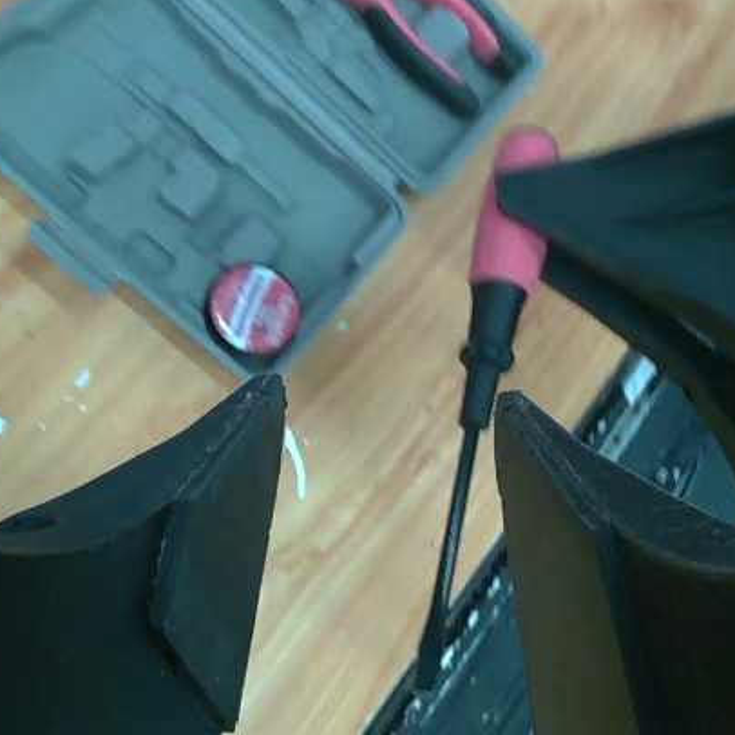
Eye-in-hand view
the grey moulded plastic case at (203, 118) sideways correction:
94 mm to the left
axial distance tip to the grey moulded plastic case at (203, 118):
206 mm
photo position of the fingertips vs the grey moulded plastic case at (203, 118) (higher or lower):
lower
